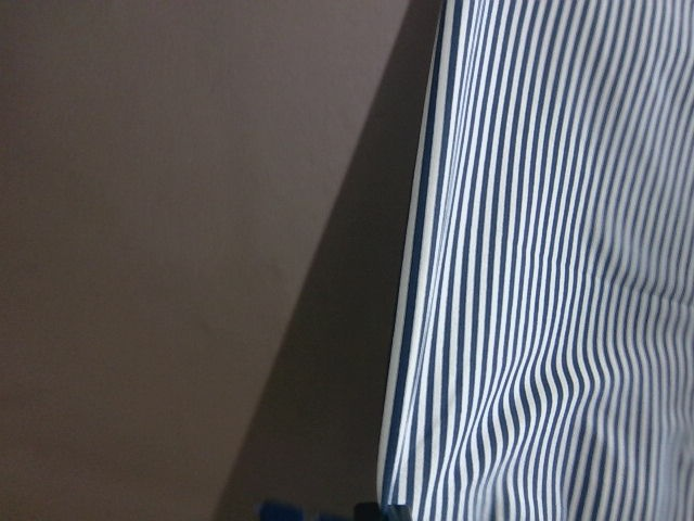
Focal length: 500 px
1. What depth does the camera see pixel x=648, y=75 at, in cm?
27.0 centimeters
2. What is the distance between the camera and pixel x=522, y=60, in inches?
9.8 inches
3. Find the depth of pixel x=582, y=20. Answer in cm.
25.9 centimeters
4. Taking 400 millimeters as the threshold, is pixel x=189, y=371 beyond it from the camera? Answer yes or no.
no
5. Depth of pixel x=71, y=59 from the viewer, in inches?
7.8 inches
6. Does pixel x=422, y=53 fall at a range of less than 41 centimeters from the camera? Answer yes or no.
yes
